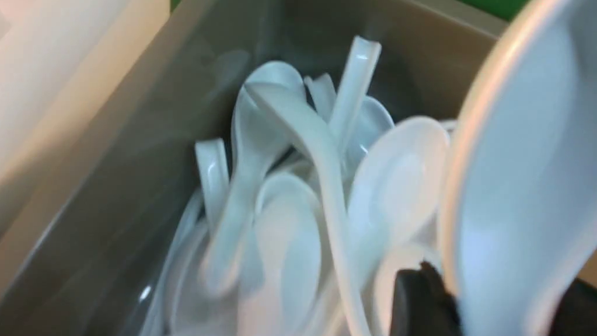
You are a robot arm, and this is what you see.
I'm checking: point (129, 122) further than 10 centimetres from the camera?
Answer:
yes
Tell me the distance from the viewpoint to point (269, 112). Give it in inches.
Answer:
I'd estimate 10.6 inches.
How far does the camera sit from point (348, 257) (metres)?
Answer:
About 0.222 metres.
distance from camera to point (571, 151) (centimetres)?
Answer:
The depth is 11.1 centimetres.
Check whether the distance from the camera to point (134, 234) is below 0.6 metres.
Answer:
yes
